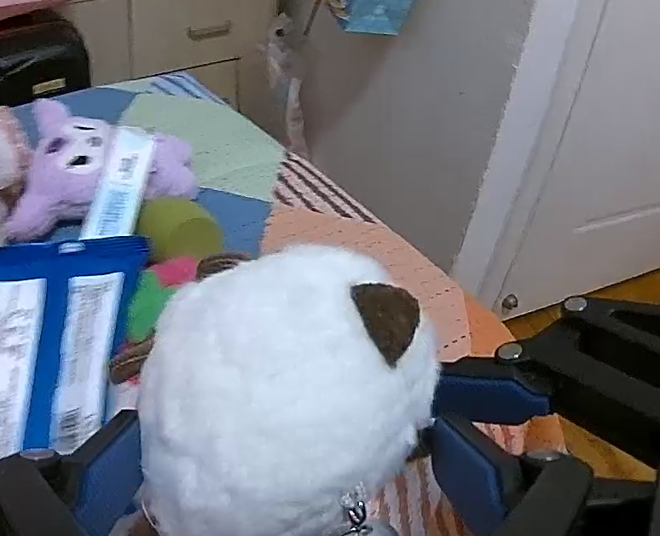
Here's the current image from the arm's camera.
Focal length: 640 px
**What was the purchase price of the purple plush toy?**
The photo cannot show this.

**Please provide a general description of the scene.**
A black and blue gripper is positioned around a fluffy white plush item above a bed-like surface with a multicoloured patchwork cover. Other items, including a purple plush toy and blue packaging, lie on the cover. Drawers, a pale wall, a white door and a wooden floor are visible in the background.

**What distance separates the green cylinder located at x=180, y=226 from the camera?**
30.2 cm

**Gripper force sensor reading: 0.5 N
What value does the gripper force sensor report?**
0.5 N

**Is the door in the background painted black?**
No, it is white.

